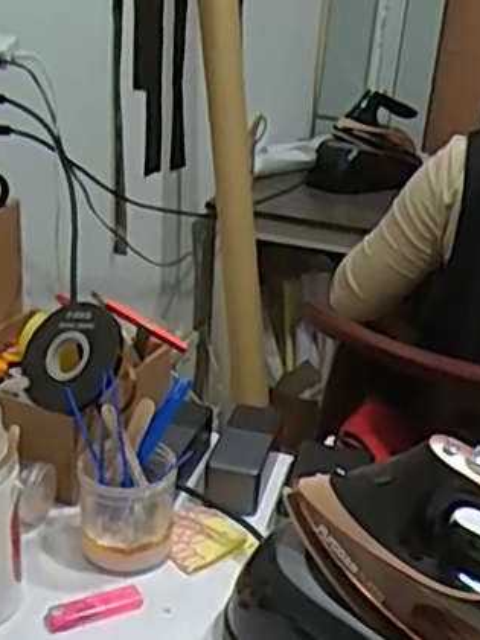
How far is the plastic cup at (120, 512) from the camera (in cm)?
81.4
